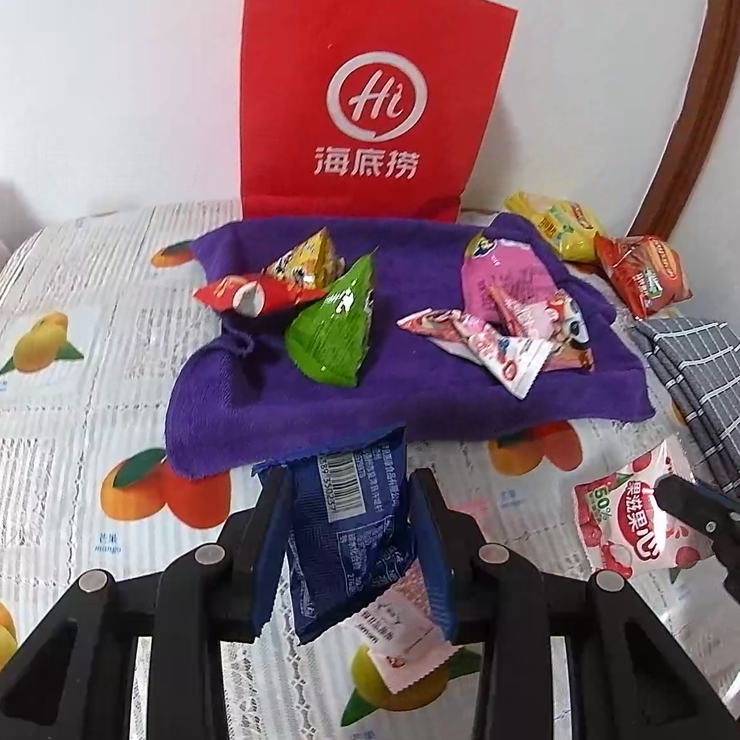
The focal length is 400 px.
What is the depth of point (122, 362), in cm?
25.6
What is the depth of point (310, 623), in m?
0.11
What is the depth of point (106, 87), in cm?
27.7
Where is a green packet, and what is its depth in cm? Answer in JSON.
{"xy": [325, 339], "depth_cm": 25.0}
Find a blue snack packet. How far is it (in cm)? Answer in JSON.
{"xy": [350, 540], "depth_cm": 11.2}
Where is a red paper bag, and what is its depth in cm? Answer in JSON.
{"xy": [372, 76], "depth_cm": 25.1}
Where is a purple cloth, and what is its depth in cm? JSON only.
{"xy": [243, 403], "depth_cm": 21.8}
